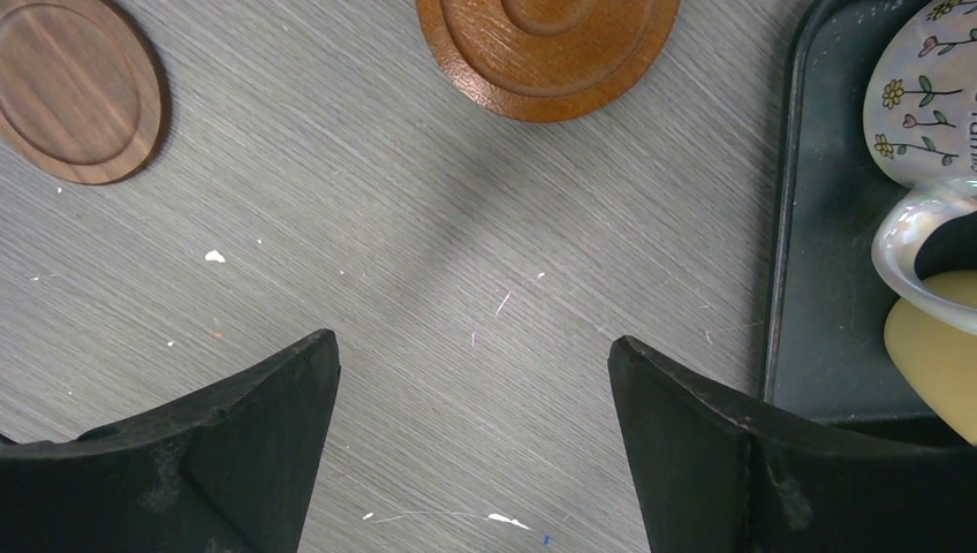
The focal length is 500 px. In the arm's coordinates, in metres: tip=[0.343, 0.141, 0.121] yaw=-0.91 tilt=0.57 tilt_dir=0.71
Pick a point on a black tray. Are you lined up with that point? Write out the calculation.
Black tray: at (807, 230)
Spot straight below the gripper: (481, 252)
Error right in the image ≈ 0.158 m
Error up in the image ≈ 0.015 m
Image right, in the arm's axes = (cos(yaw), sin(yaw)) = (cos(-0.91), sin(-0.91)) = (0.614, -0.790)
Image up, in the arm's axes = (-sin(yaw), cos(yaw)) = (0.790, 0.614)
Move = error right * image right + error up * image up = 0.158 * (0.614, -0.790) + 0.015 * (0.790, 0.614) = (0.109, -0.116) m
Target = tip + move = (0.343, 0.141) + (0.109, -0.116) = (0.452, 0.025) m
Distance to move = sqrt(0.109^2 + (-0.116)^2) = 0.159 m
Lined up (within 0.02 m)? 0.159 >= 0.02, so no
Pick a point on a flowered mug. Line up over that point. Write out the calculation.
Flowered mug: at (922, 104)
Spot straight below the gripper: (481, 252)
Error right in the image ≈ 0.163 m
Error up in the image ≈ 0.071 m
Image right, in the arm's axes = (cos(yaw), sin(yaw)) = (cos(-0.91), sin(-0.91)) = (0.614, -0.790)
Image up, in the arm's axes = (-sin(yaw), cos(yaw)) = (0.790, 0.614)
Move = error right * image right + error up * image up = 0.163 * (0.614, -0.790) + 0.071 * (0.790, 0.614) = (0.156, -0.085) m
Target = tip + move = (0.343, 0.141) + (0.156, -0.085) = (0.499, 0.056) m
Distance to move = sqrt(0.156^2 + (-0.085)^2) = 0.178 m
Lined up to begin with (within 0.02 m)? 0.178 >= 0.02, so no
